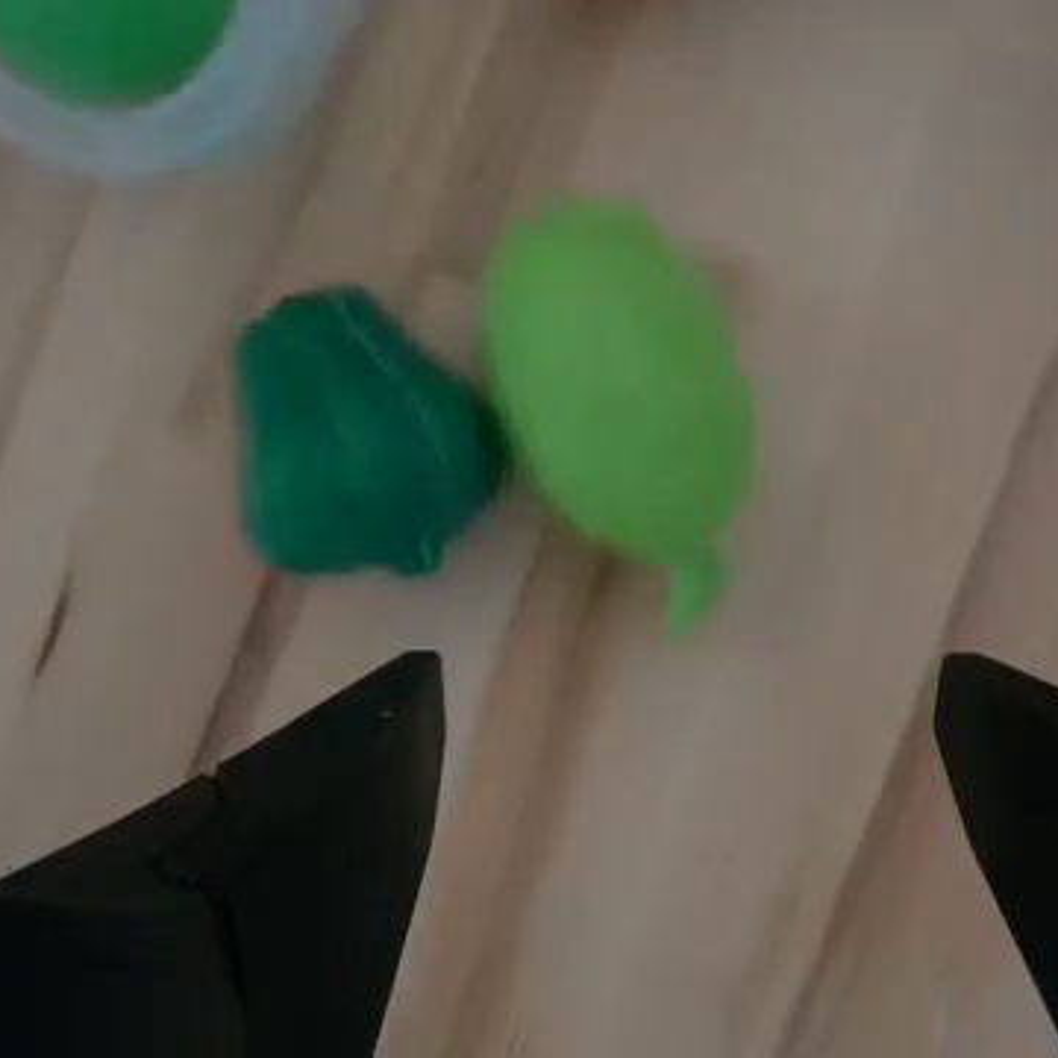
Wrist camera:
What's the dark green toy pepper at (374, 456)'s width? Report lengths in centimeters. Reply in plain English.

A gripper closing on the dark green toy pepper at (374, 456) needs an opening of about 4.6 centimeters.

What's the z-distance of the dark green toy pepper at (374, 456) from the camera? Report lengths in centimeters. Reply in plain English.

The picture puts the dark green toy pepper at (374, 456) at a depth of 16.9 centimeters.

